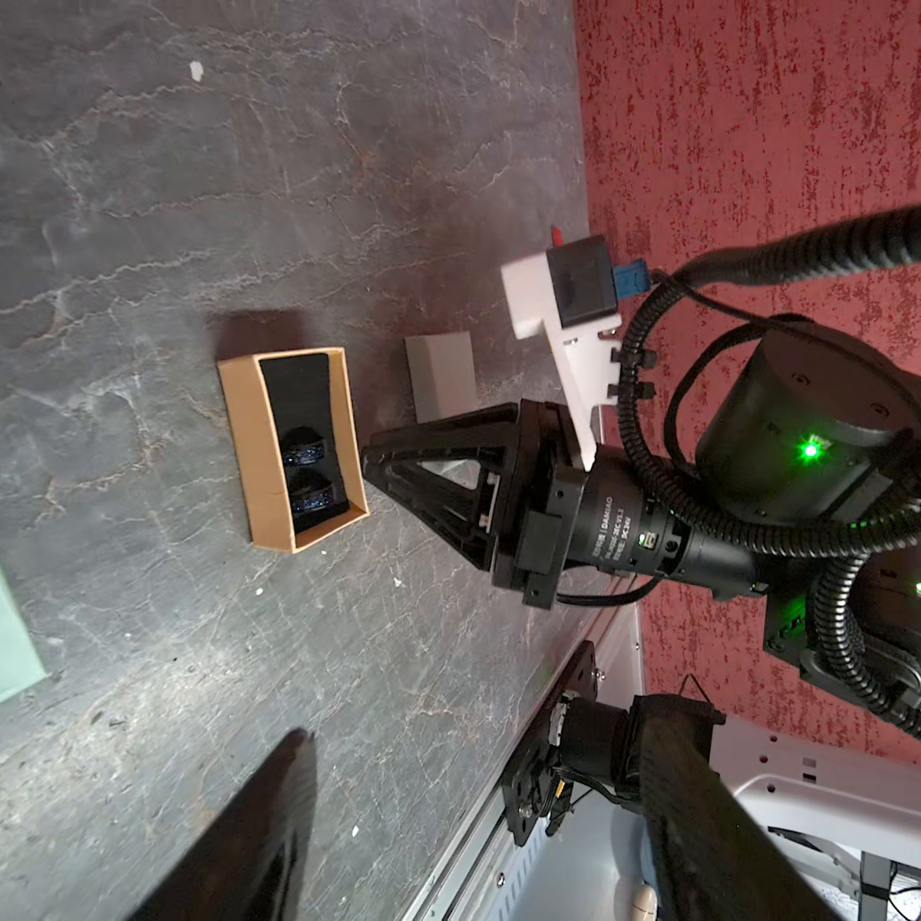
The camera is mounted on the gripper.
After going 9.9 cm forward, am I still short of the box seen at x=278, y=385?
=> Yes.
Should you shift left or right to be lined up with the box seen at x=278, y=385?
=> My answer: left.
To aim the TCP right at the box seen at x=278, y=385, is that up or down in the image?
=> Head up to aim at the box seen at x=278, y=385.
